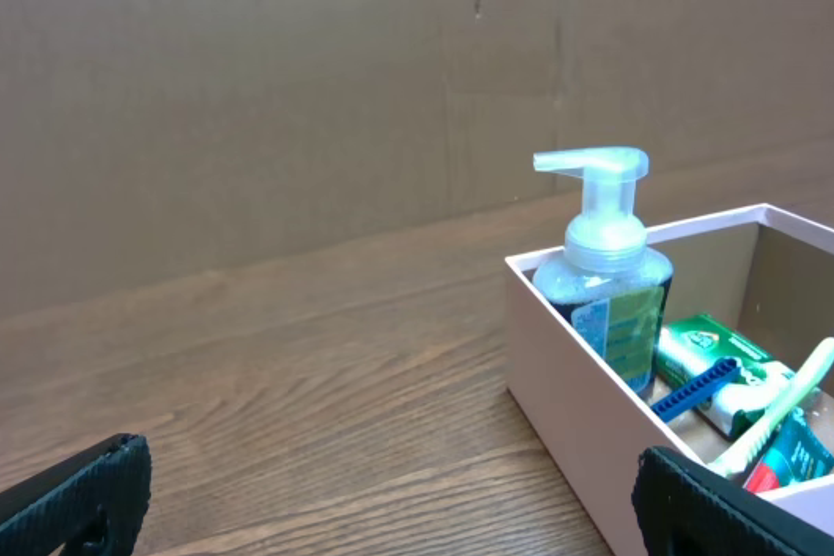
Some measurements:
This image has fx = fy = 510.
The soap pump bottle at column 603, row 281: left or right of the hand?
right
Should the end effector go left or right so it's aligned with the box at column 789, row 281?
right
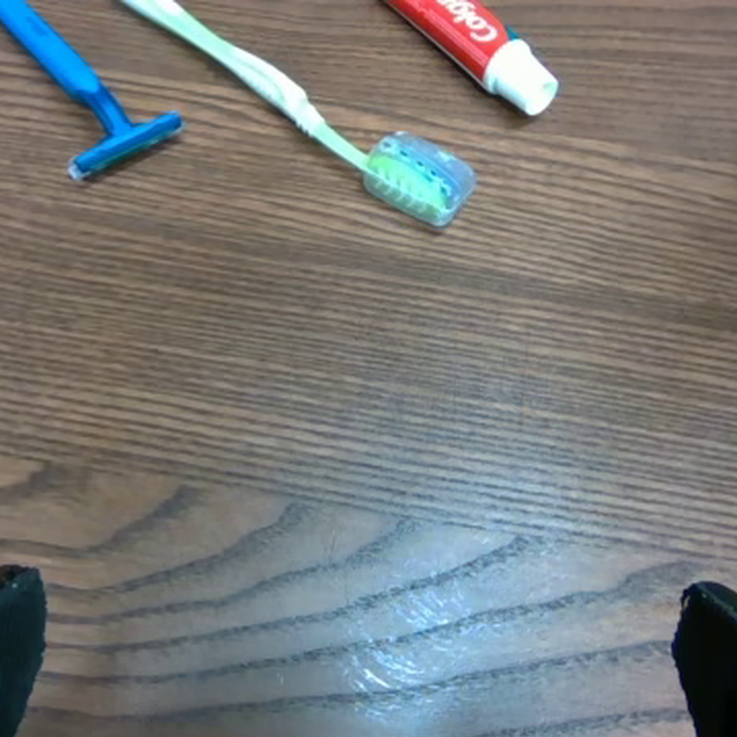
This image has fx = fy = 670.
The toothpaste tube at column 452, row 29: left or right of the hand?
right
Should the end effector go left or right so it's aligned with the toothbrush at column 421, row 181?
right
